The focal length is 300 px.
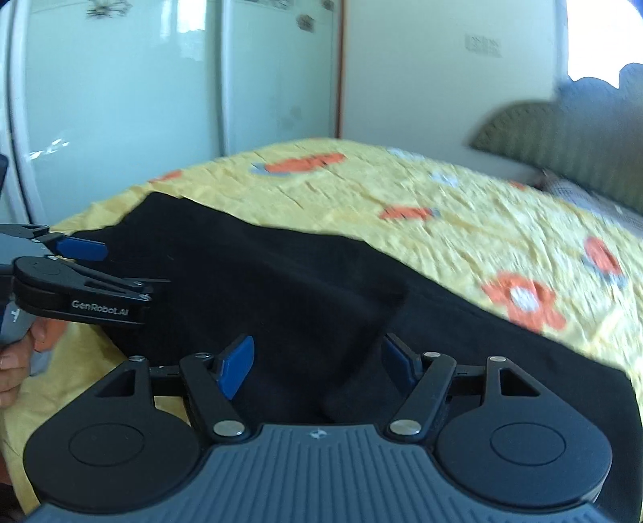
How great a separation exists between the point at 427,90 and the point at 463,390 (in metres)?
1.549

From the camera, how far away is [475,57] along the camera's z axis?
1.009m

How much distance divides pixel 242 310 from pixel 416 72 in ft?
4.981

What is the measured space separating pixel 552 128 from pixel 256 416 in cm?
151.7

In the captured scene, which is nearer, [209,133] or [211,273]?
[211,273]

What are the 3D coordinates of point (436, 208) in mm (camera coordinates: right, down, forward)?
(177, -90, 420)

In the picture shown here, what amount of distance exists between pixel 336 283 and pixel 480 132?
1.351m

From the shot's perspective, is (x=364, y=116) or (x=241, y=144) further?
(x=364, y=116)

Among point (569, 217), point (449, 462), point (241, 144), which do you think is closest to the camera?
point (449, 462)

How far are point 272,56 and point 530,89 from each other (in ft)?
3.815

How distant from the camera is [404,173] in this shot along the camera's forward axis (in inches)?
22.28

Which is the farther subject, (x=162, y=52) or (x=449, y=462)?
(x=162, y=52)

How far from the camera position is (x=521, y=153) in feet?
3.536

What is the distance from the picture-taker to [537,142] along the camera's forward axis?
1007 millimetres

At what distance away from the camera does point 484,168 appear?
1242mm

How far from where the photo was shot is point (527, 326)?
21.7cm

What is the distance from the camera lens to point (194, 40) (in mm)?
729

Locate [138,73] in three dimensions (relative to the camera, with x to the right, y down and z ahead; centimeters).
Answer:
(-53.8, -58.7, 63.5)

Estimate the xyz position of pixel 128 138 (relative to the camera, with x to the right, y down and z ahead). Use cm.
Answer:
(-57.7, -39.5, 71.7)

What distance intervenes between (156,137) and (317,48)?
3.056 feet

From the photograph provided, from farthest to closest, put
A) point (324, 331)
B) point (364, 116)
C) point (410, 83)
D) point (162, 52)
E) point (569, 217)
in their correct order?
point (364, 116)
point (410, 83)
point (162, 52)
point (569, 217)
point (324, 331)

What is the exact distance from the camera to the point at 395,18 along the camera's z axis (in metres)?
1.101

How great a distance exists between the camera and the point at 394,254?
12.14 inches
